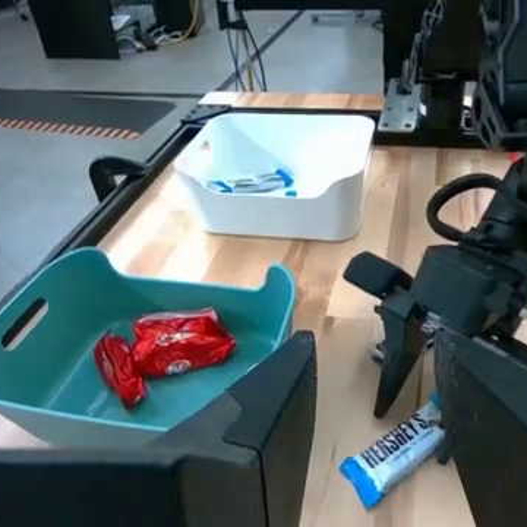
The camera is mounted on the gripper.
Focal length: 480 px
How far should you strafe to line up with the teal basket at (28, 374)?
23.7 cm to the left
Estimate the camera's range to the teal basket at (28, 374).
34.8 cm
